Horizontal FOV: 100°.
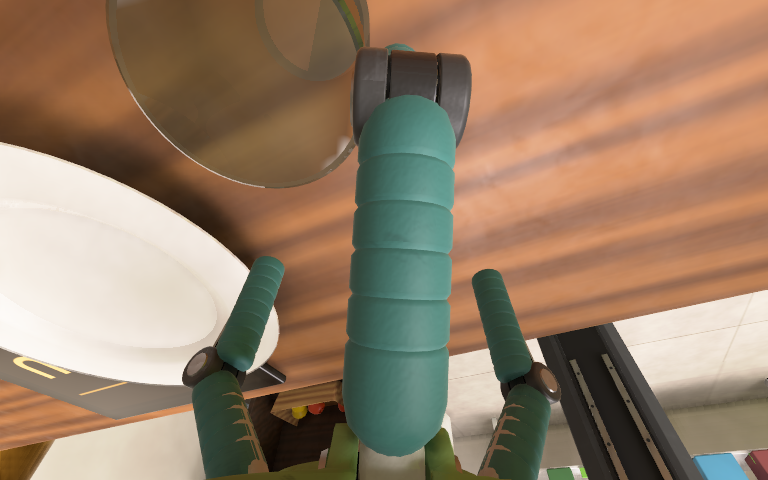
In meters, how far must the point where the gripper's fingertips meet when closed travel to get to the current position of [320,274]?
0.145

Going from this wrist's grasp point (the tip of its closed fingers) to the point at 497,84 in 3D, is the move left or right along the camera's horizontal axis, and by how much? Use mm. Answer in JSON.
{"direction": "right", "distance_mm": 57}

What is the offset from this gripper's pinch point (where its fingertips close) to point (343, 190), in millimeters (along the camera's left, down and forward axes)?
(26, -24, 76)

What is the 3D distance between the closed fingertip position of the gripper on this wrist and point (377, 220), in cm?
9.1

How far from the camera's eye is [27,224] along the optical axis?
0.691 ft

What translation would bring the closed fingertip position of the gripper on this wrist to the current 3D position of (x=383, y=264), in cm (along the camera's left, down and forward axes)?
(0.0, 1.0, -9.2)

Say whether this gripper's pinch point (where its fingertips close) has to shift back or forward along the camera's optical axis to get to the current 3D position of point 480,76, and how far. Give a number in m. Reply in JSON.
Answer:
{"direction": "forward", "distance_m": 0.029}

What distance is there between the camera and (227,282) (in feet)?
0.754

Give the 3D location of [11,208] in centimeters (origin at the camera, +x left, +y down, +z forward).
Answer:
(23.1, -2.0, 20.0)

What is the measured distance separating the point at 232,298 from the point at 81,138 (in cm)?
13.2

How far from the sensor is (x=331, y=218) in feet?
0.729

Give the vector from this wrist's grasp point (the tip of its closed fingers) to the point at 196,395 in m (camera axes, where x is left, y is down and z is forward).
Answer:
(0.058, 0.056, -0.030)

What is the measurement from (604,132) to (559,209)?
0.053 meters

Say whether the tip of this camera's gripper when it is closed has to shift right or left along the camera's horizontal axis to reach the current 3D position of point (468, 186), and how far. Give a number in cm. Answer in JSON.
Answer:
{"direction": "right", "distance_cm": 5.3}

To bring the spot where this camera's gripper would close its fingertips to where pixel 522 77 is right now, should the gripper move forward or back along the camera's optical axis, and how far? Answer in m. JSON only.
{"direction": "forward", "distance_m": 0.029}

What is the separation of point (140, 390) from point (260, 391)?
142mm

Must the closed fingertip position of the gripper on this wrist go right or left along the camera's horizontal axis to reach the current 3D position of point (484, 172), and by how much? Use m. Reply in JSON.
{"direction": "right", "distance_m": 0.061}

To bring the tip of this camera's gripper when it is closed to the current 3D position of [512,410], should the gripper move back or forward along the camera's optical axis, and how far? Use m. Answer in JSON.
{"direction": "back", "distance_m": 0.029}

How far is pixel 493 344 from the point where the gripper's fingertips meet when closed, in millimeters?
64

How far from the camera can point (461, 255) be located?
0.801 feet
